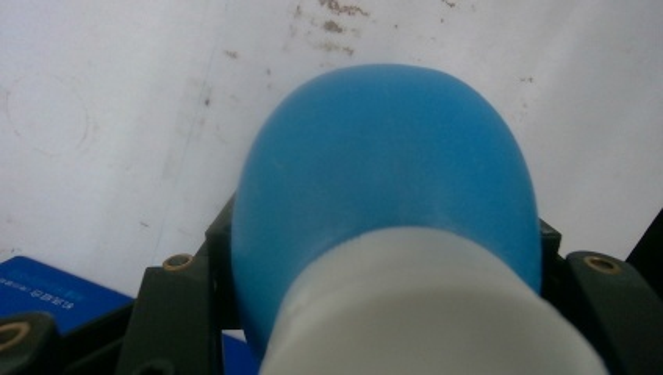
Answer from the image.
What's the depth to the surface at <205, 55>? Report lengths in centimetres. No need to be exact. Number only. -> 20
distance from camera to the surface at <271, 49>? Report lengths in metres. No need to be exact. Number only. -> 0.20
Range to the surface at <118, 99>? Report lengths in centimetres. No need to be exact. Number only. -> 21
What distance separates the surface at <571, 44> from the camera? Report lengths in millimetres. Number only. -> 194
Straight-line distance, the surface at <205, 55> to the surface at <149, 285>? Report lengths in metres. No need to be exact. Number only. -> 0.16
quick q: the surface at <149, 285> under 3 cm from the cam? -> no
